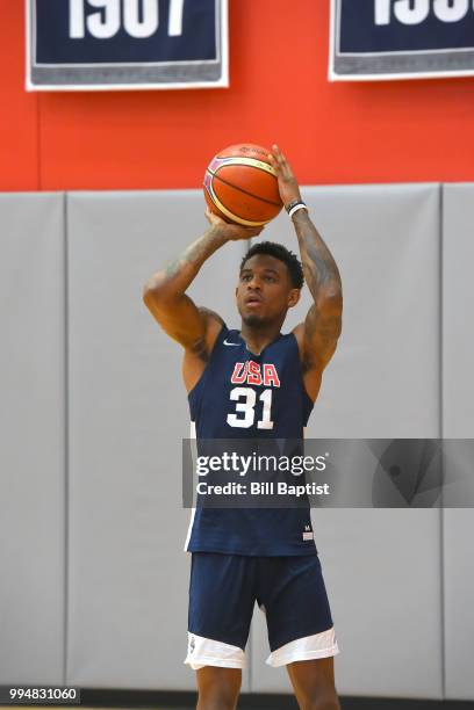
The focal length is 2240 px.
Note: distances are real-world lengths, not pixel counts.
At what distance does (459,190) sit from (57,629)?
303cm

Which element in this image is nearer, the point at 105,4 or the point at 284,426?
the point at 284,426

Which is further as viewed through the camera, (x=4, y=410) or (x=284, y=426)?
(x=4, y=410)

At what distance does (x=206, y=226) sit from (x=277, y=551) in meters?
3.87

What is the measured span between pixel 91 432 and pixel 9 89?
200 centimetres

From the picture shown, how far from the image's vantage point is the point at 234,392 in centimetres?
785

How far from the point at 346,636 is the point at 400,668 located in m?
0.31

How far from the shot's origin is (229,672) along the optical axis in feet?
24.6

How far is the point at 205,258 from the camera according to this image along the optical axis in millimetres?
7715

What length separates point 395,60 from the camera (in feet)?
37.1

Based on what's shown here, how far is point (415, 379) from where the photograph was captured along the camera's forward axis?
434 inches

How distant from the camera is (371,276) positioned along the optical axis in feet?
36.5

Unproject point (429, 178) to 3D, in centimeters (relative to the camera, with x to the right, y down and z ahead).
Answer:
(98, -90, 1142)

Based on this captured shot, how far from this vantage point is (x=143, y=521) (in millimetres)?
11305

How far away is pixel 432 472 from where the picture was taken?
11000mm

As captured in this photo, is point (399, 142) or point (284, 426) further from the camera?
point (399, 142)

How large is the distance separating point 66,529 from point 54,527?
0.23 feet

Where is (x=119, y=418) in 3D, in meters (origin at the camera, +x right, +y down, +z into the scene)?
(-0.60, 0.32, 11.37)

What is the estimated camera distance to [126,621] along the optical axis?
11.4 meters

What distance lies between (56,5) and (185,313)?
4.31 m

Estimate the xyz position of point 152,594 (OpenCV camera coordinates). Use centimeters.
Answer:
(-43, 121, 1130)
